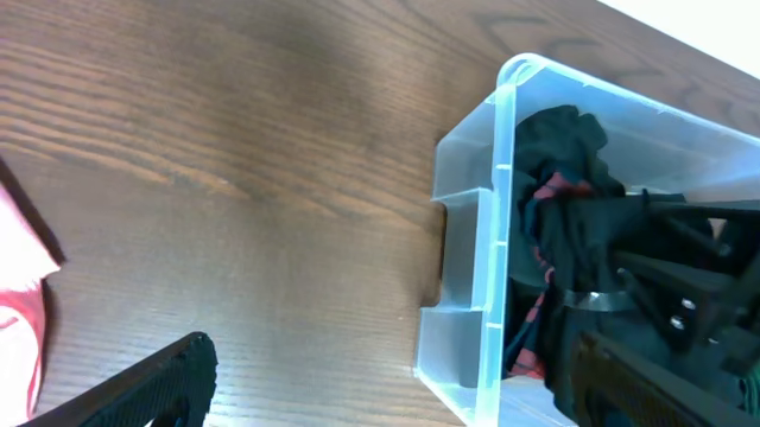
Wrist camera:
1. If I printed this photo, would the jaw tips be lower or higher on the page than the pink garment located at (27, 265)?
The jaw tips are lower in the photo.
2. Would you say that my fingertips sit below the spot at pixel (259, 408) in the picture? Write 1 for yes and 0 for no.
0.
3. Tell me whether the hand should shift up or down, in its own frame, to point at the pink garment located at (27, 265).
It's down in the gripper's frame.
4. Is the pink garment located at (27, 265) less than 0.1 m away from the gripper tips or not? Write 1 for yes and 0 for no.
0
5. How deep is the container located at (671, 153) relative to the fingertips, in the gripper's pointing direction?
0.32 m along the approach axis.
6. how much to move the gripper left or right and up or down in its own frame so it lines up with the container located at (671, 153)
The gripper should go 0.31 m to the right and 0.05 m down.
